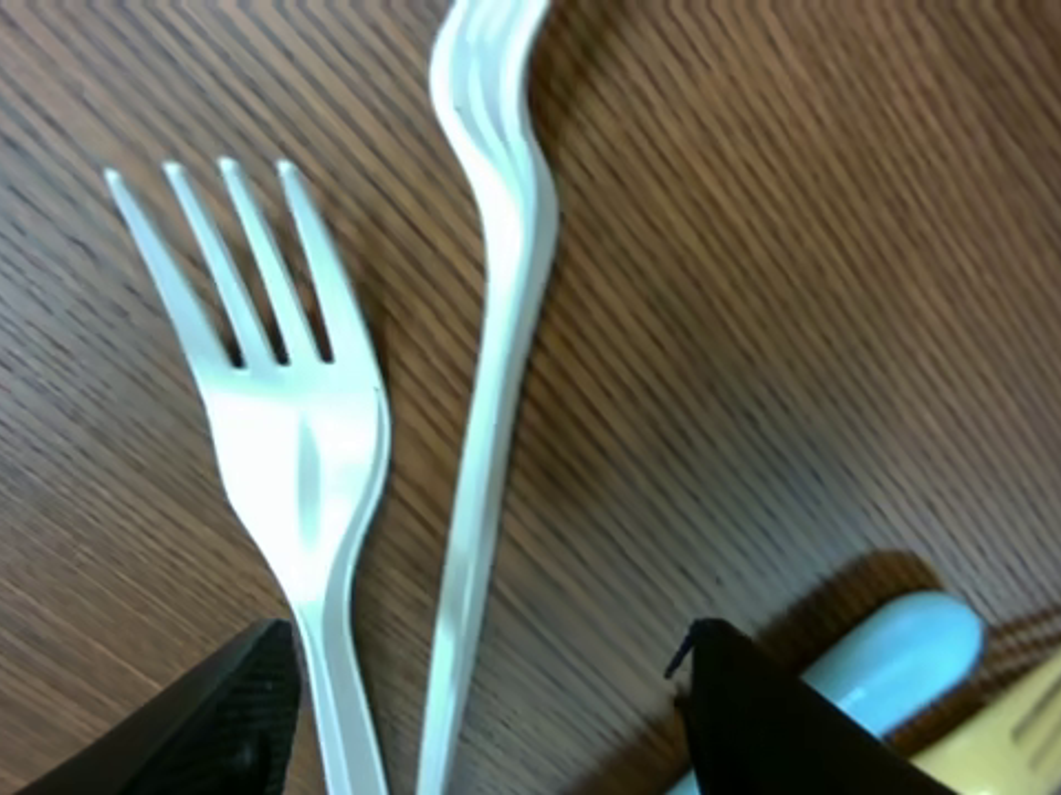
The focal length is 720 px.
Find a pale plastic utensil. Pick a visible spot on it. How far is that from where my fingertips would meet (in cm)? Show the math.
Where the fingertips would meet: pixel (491, 653), depth ≈ 9.5 cm
Pale plastic utensil: pixel (299, 411), depth ≈ 10.7 cm
Ahead = object depth − fingertip depth = 10.7 − 9.5 = 1.2 cm
Right of the fingertips ≈ -2.9 cm
Down from the fingertips ≈ -3.2 cm
Distance = √(ahead² + right² + down²) = √(1.2² + (-2.9)² + (-3.2)²) = 4.5 cm
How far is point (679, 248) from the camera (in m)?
0.103
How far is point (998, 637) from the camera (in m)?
0.127
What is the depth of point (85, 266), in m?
0.101
